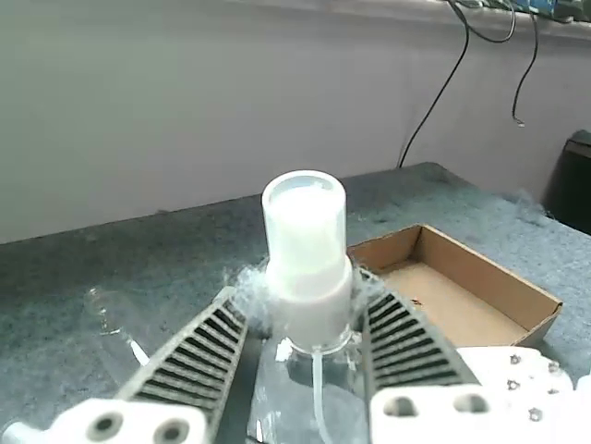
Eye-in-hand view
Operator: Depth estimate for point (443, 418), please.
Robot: The range from the camera to point (443, 418) is 7.3 centimeters.
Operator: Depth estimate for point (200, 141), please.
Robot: The range from the camera to point (200, 141) is 50.6 centimeters.
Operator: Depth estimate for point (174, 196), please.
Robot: The range from the camera to point (174, 196) is 52.0 centimeters.
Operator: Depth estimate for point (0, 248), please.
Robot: The range from the camera to point (0, 248) is 42.4 centimeters.
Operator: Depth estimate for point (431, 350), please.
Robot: The range from the camera to point (431, 350) is 9.3 centimeters.
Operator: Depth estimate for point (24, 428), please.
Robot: The range from the camera to point (24, 428) is 25.8 centimeters.
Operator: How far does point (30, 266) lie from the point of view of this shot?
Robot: The depth of point (30, 266) is 40.2 centimeters.
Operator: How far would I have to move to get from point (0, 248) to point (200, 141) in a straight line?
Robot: The distance separating point (0, 248) and point (200, 141) is roughly 23.7 centimeters.
